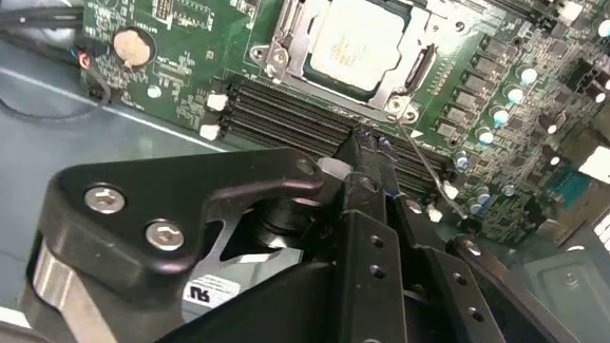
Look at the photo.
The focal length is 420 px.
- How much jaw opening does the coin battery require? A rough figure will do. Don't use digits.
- Two centimetres
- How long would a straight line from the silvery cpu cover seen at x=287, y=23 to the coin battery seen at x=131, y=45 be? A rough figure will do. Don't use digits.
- Nine centimetres
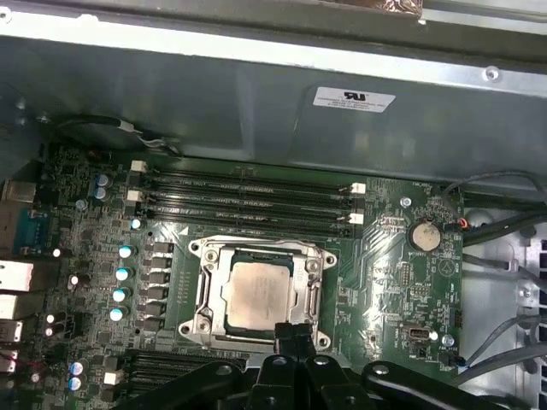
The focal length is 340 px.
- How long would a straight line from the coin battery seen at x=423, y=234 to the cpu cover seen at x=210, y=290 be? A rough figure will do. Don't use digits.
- Fifteen centimetres
